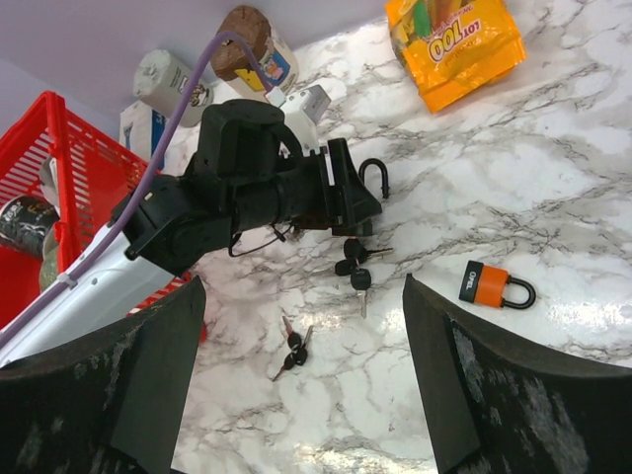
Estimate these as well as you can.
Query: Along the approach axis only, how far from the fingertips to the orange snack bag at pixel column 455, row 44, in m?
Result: Approximately 0.395m.
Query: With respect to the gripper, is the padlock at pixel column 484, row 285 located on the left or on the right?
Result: Right.
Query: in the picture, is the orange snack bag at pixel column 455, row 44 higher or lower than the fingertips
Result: Higher.
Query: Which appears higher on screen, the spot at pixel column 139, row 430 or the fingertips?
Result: The fingertips.
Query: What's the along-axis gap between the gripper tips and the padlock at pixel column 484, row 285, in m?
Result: Approximately 0.145m.
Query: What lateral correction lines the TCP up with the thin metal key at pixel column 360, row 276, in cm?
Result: Right: 6.2cm.
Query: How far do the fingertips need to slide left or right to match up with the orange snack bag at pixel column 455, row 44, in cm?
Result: Right: 17.4cm.
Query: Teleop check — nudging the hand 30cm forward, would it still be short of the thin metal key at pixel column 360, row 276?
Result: No.
